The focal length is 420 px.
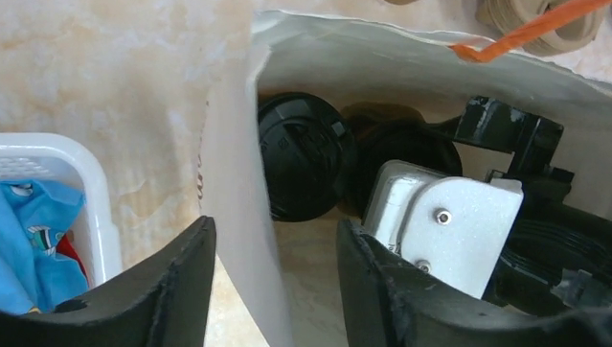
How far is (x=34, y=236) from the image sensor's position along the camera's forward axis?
302mm

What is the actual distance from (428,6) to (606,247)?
323 mm

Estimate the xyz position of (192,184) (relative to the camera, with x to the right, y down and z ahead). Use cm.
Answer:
(-10.5, 1.0, 37.2)

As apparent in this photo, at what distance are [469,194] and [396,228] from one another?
27 millimetres

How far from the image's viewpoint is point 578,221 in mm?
190

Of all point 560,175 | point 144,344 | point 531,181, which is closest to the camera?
point 144,344

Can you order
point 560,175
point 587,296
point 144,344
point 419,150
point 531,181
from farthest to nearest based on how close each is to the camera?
1. point 419,150
2. point 560,175
3. point 531,181
4. point 587,296
5. point 144,344

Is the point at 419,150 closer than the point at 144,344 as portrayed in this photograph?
No

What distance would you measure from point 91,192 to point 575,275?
0.261 m

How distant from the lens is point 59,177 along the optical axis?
30.0 centimetres

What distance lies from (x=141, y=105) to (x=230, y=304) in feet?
0.661

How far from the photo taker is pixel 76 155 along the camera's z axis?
25.0 cm

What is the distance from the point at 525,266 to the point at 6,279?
31.3cm

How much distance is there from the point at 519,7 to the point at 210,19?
27.6 centimetres

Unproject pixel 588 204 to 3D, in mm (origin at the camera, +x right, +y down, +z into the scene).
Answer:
(151, 17, 232)

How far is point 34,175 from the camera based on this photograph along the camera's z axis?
0.987 feet

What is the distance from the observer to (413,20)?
428 mm

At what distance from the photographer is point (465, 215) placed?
14.5 cm

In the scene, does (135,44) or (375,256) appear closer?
(375,256)

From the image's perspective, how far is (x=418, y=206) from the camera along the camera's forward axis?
0.146 metres

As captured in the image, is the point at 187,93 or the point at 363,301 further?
the point at 187,93

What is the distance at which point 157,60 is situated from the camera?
0.358m

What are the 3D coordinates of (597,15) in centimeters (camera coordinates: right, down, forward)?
(26.9, -14.6, 40.0)
